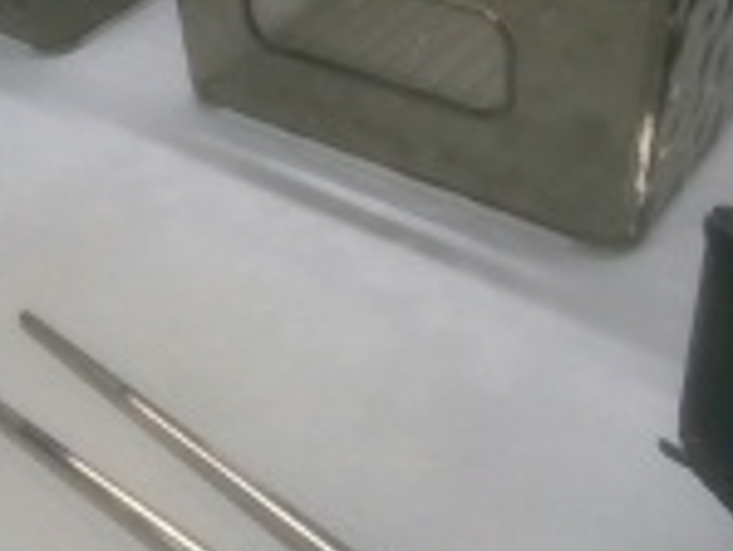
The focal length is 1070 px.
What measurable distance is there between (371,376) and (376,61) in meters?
0.093

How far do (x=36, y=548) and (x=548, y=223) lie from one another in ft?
0.494

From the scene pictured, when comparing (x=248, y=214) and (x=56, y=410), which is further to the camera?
(x=248, y=214)

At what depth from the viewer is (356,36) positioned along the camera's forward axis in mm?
290

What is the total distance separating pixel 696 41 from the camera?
25.8 centimetres

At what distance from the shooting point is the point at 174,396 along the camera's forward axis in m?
0.253

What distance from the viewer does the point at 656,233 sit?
0.947 ft

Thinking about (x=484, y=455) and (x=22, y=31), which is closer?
(x=484, y=455)

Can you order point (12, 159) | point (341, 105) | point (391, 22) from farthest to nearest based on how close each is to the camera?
point (12, 159) > point (341, 105) > point (391, 22)

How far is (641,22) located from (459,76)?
5.6cm

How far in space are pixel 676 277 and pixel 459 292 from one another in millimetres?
53

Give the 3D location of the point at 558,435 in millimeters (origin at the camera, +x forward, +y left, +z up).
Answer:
(242, -40, -34)

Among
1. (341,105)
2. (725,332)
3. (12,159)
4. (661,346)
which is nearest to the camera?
(725,332)

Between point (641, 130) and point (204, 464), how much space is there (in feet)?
0.414

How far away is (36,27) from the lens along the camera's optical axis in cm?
36.3

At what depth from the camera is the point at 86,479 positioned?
23.5 cm

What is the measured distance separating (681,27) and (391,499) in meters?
0.121

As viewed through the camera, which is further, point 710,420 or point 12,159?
point 12,159

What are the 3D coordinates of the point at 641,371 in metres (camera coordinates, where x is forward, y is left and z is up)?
(0.256, -0.061, -0.021)

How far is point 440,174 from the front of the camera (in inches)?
11.75

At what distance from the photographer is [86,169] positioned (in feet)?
1.047

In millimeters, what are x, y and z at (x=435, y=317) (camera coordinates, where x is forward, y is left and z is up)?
(269, -16, -10)

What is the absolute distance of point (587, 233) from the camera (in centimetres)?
28.2
